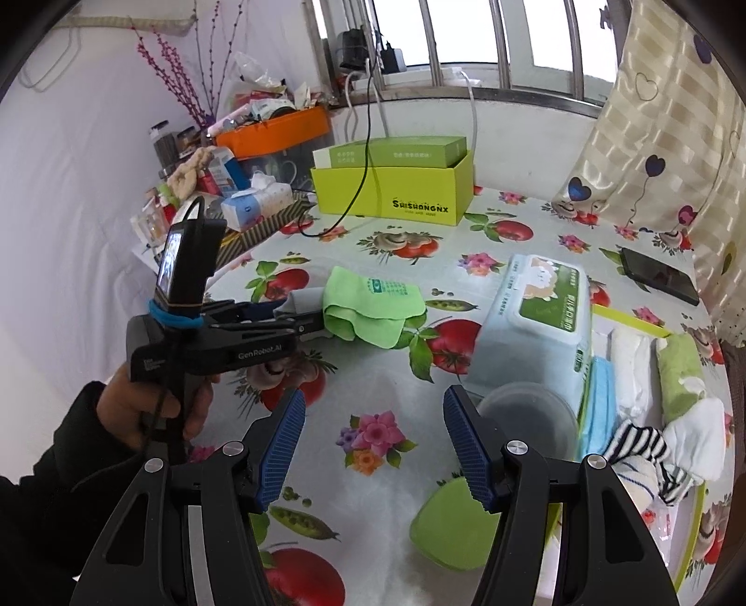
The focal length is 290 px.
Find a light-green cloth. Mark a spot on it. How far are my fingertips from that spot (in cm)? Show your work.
Where the fingertips would meet: pixel (374, 396), depth ≈ 12.9 cm
Light-green cloth: pixel (369, 308), depth ≈ 29.2 cm
Ahead = object depth − fingertip depth = 29.2 − 12.9 = 16.3 cm
Right of the fingertips ≈ -0.4 cm
Down from the fingertips ≈ -4.5 cm
Total distance = √(ahead² + right² + down²) = √(16.3² + (-0.4)² + (-4.5)²) = 16.9 cm
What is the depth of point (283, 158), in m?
0.583
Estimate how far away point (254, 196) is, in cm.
52.2
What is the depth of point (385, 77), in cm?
47.5
